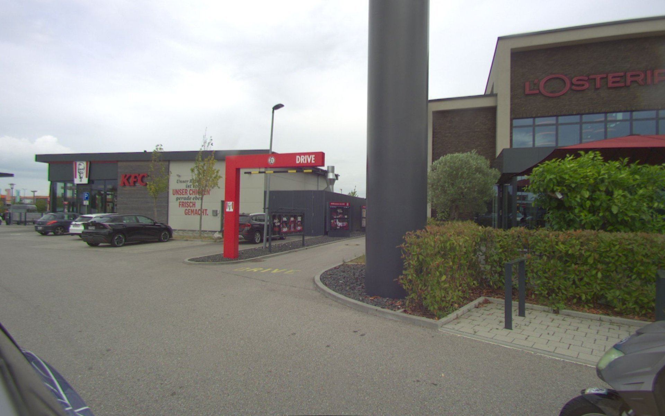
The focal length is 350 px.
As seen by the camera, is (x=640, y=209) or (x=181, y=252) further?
(x=181, y=252)

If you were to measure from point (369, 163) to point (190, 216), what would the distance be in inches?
895

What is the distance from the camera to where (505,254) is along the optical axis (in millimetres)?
5617

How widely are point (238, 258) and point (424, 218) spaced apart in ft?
21.8

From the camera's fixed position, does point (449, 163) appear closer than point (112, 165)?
Yes

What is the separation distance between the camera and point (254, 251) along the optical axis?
44.6 feet

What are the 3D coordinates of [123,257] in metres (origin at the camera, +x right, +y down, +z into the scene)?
(-7.40, 1.76, 12.52)

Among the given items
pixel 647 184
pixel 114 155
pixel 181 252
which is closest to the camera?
pixel 647 184

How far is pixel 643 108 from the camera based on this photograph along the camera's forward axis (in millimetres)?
14778

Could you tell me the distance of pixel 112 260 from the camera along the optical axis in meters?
11.6

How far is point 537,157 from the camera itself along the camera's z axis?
12.2 m

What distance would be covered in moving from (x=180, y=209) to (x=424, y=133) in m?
24.2

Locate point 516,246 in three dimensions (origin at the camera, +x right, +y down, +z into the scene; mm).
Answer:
(2999, 611, 5486)

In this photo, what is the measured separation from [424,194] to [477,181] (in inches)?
148

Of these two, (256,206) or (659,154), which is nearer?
(659,154)

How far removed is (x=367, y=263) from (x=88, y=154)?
30.3 m

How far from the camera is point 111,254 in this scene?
13.2 metres

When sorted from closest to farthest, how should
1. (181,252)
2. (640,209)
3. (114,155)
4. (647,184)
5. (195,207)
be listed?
(640,209) < (647,184) < (181,252) < (195,207) < (114,155)

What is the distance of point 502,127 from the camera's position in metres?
16.1

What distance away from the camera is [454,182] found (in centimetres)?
1008

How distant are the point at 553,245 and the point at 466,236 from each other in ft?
4.49

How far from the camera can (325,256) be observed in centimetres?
1215

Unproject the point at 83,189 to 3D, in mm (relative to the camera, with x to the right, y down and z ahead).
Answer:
(-21613, -1519, 30604)
